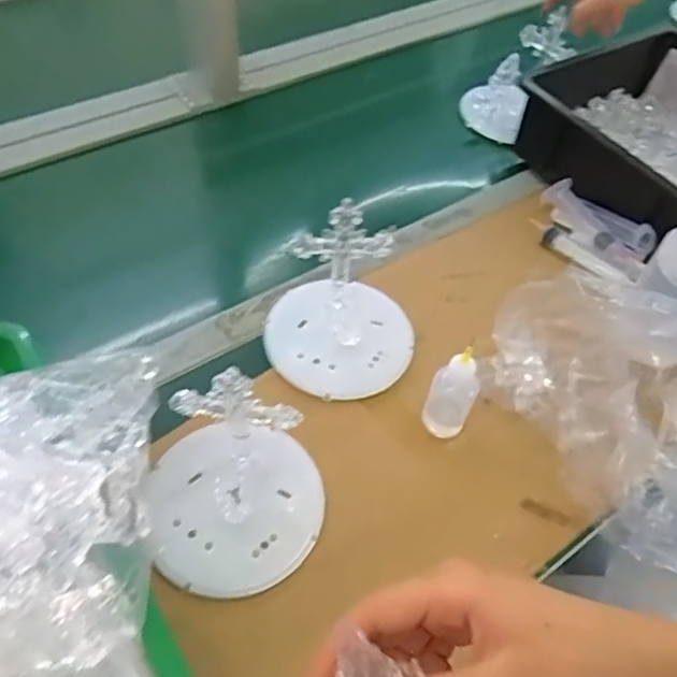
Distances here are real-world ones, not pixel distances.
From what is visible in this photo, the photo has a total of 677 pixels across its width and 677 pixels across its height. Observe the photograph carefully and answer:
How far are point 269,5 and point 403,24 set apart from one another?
41.4cm

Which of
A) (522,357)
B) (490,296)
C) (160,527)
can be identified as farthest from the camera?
(490,296)

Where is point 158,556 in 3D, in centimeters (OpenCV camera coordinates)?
(-12.5, 15.1, 42.4)

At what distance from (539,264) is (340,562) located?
0.362m

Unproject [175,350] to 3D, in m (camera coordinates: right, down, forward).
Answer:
(-0.142, 0.011, 0.534)

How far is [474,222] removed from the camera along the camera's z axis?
25.35 inches

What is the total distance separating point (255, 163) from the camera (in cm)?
83.8

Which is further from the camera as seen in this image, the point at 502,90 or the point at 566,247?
the point at 502,90

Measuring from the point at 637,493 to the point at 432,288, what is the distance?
0.251m

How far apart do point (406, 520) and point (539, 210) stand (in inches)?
14.79

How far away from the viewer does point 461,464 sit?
0.484 metres

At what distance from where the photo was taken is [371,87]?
0.874m

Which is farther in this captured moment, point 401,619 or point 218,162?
point 218,162

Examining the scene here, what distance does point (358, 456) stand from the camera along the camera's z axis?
0.479 metres

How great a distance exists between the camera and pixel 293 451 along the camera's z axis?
47.2cm

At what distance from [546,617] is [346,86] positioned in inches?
30.11

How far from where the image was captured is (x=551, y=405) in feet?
1.596

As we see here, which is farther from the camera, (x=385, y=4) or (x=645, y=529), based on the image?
(x=385, y=4)

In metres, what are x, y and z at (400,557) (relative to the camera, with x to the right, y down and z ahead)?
(0.044, 0.155, 0.433)

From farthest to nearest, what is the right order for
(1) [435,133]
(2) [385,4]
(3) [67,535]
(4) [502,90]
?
(2) [385,4] > (1) [435,133] > (4) [502,90] > (3) [67,535]

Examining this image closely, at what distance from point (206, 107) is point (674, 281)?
0.568m

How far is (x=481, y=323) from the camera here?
1.861 ft

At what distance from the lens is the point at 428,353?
0.546 meters
